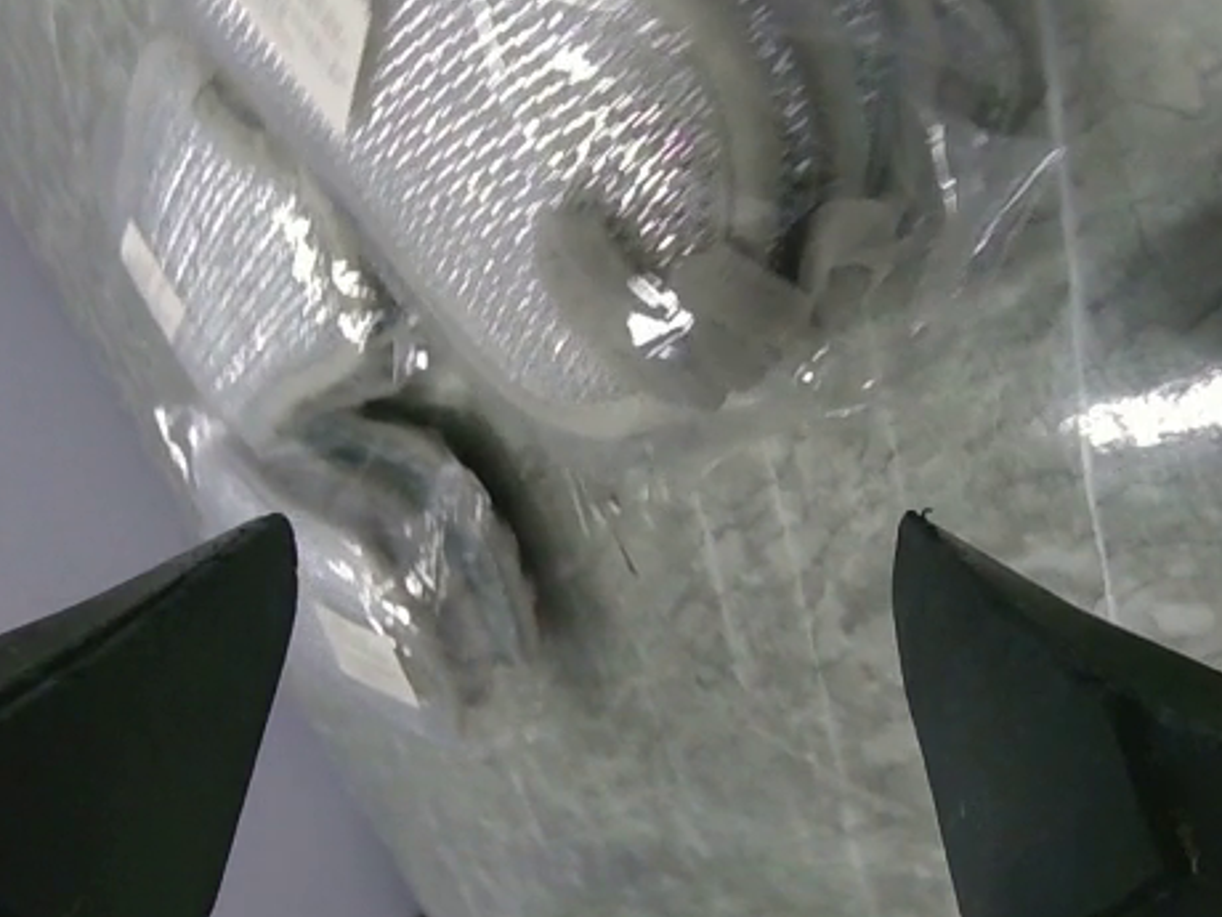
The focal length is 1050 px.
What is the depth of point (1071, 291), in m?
0.16
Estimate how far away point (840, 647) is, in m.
0.24
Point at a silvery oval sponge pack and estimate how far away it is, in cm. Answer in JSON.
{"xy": [266, 299], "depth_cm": 25.8}
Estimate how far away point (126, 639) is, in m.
0.10
